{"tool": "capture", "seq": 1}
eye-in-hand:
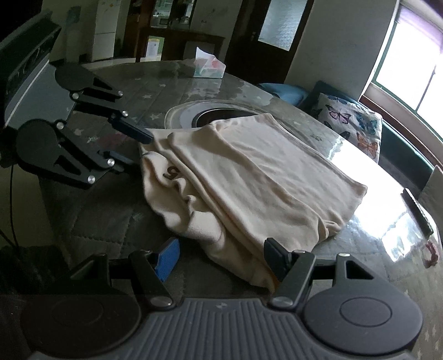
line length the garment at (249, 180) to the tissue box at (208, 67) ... 49.6 centimeters.
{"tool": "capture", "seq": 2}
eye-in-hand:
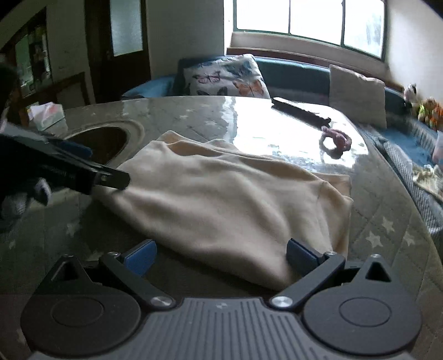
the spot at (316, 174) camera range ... 23.8 centimeters.
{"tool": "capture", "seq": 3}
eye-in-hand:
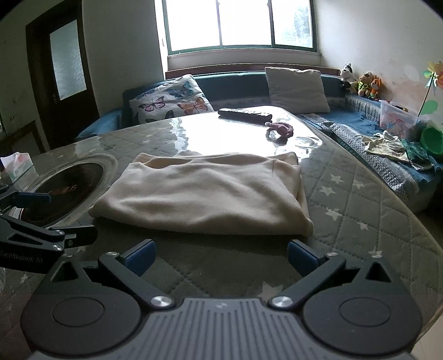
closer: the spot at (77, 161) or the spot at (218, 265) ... The spot at (218, 265).
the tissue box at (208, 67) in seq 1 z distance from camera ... 56.3 centimeters.
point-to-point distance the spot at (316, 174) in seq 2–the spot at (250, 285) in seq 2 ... 16.3 centimeters.
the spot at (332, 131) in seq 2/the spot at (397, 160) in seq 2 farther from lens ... The spot at (397, 160) in seq 2.
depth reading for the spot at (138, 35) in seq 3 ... 141.1 centimeters.
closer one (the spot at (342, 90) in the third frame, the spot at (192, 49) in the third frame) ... The spot at (342, 90) in the third frame.
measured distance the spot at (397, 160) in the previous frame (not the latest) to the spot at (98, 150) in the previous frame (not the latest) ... 148.2 centimeters.
